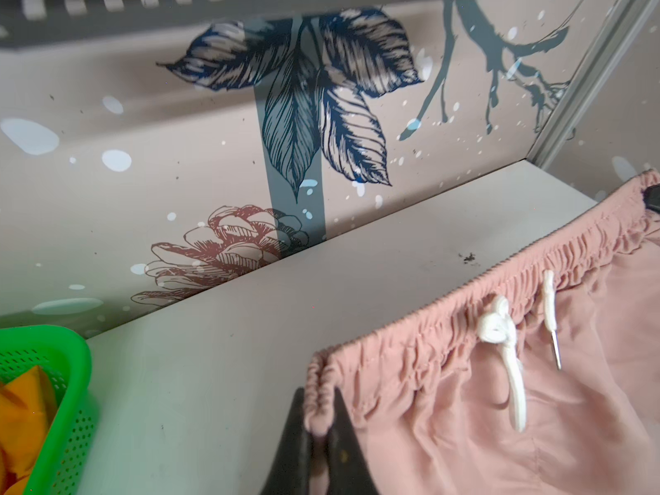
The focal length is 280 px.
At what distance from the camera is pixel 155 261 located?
35.9cm

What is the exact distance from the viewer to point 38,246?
10.89 inches

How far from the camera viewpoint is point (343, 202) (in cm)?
47.6

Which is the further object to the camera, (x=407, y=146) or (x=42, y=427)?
(x=407, y=146)

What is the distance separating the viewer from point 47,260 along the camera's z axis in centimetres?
28.9

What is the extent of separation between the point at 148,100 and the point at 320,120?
19.4cm

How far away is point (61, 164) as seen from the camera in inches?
9.68

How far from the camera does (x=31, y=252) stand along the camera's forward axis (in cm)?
27.6

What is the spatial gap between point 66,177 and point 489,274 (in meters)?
0.37

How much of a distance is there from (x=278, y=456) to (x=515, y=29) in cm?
58.1

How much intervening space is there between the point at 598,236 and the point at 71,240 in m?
0.50

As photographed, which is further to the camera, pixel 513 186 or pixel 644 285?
pixel 513 186

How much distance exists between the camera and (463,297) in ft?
0.52

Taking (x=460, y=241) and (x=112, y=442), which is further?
(x=460, y=241)

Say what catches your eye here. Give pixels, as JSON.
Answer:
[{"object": "waistband", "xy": [457, 326]}, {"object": "white drawstring", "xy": [508, 364]}]

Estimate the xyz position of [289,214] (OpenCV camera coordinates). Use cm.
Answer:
(-6.5, -4.8, 43.1)

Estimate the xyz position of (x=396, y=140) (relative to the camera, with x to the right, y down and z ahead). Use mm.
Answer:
(107, -162, 454)

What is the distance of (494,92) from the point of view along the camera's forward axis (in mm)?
496
